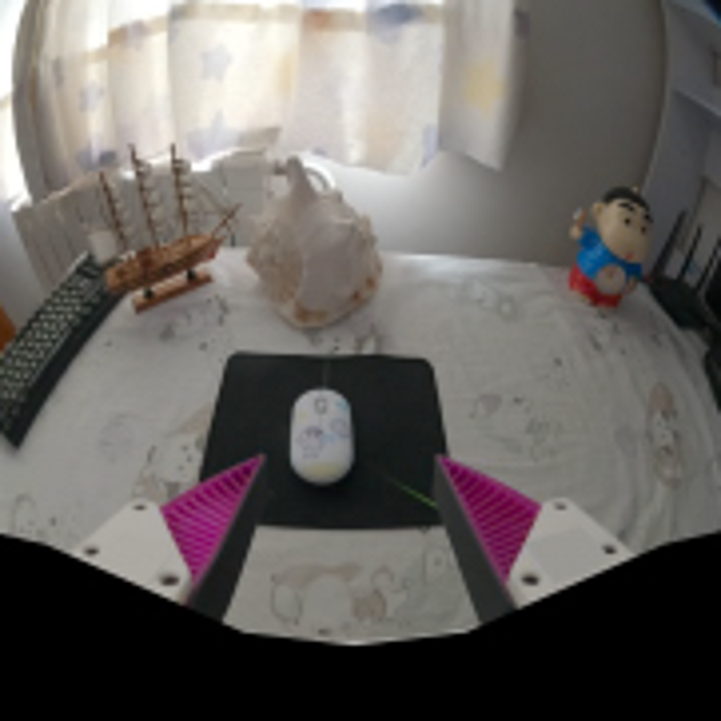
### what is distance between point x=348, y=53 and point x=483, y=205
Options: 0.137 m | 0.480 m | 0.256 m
0.480 m

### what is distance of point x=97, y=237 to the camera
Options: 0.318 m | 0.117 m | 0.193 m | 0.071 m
0.318 m

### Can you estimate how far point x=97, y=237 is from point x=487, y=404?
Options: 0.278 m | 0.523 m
0.523 m

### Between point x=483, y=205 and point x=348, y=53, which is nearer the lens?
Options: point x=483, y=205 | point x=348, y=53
point x=348, y=53

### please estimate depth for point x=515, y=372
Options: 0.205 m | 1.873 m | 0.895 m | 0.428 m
0.428 m

